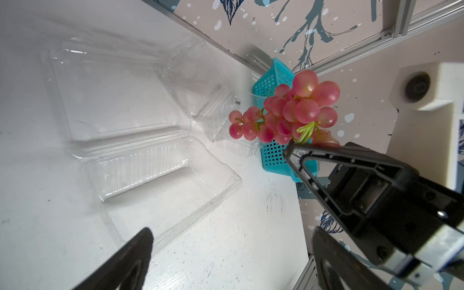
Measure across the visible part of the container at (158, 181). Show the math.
Physical size: about 17.2 cm
Edge pixels: (79, 159), (175, 100)
Size in pixels = sqrt((175 - 79)^2 + (159 - 100)^2) = 113 px
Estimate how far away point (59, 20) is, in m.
0.214
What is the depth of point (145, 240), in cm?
8.8
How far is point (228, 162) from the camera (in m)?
0.409
